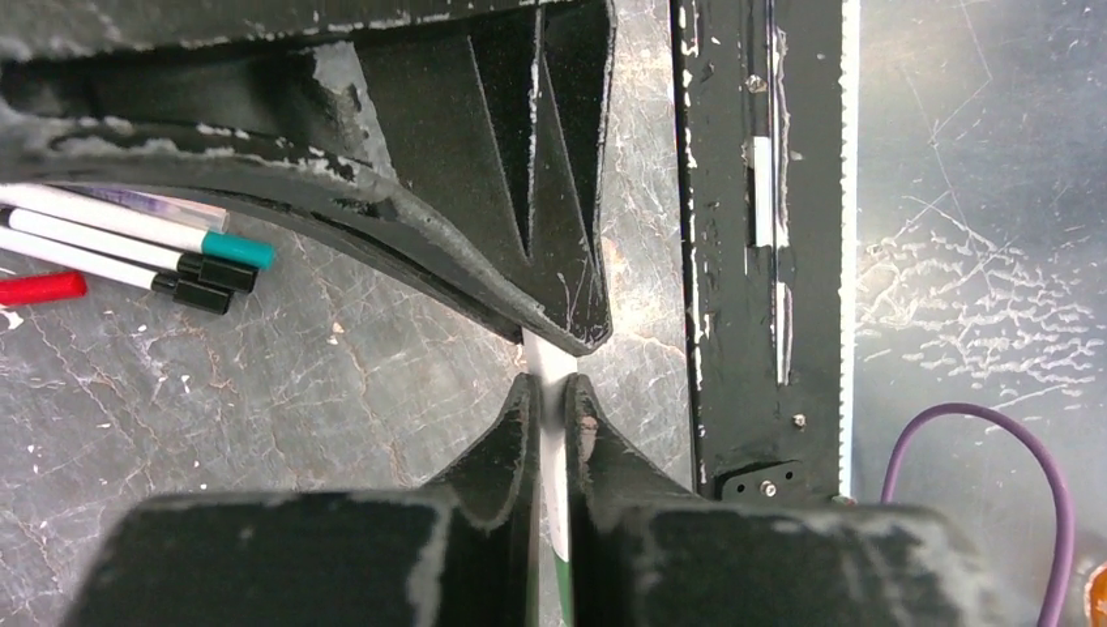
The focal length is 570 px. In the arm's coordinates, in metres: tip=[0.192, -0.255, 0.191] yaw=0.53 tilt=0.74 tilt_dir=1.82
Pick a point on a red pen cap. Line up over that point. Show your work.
Red pen cap: at (29, 290)
Spot straight below the gripper: (478, 295)
Error right in the picture: about -0.207 m
Error up in the picture: about 0.012 m
Picture right, in the arm's axes = (cos(yaw), sin(yaw)) = (cos(0.53), sin(0.53)) = (0.863, 0.506)
Picture up, in the arm's axes = (-sin(yaw), cos(yaw)) = (-0.506, 0.863)
Move = error right * picture right + error up * picture up = -0.207 * (0.863, 0.506) + 0.012 * (-0.506, 0.863) = (-0.185, -0.094) m
New position = tip + move = (0.192, -0.255) + (-0.185, -0.094) = (0.007, -0.349) m
Length of the move = sqrt((-0.185)^2 + (-0.094)^2) = 0.208 m
Already lined up (within 0.02 m)? 0.208 >= 0.02, so no
